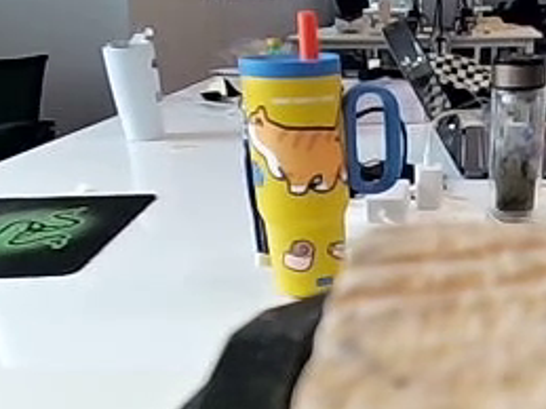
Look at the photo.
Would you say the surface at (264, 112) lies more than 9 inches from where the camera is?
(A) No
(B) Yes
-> B
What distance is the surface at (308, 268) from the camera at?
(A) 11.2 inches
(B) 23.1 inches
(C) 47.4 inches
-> B
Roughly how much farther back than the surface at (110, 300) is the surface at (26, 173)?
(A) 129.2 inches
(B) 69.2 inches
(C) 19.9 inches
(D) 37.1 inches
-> C
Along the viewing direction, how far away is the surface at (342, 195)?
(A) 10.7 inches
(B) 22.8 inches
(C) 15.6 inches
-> B
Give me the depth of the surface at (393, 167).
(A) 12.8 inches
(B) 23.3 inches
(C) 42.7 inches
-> B
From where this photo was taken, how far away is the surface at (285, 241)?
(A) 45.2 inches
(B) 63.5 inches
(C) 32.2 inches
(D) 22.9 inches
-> D
